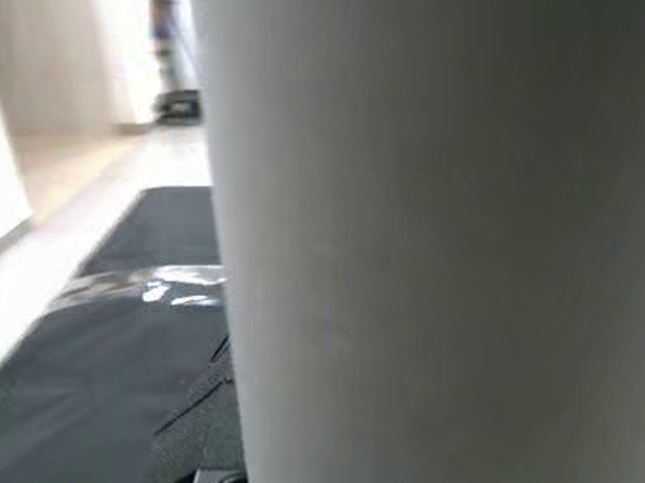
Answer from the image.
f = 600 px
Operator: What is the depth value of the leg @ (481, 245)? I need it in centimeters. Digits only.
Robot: 4.5
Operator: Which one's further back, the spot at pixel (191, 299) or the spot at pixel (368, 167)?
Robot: spot at pixel (191, 299)
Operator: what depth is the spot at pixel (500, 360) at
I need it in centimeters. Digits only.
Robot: 4.8
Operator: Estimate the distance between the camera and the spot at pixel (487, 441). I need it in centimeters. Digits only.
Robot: 5.3
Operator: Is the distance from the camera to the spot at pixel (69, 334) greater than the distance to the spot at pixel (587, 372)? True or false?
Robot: True
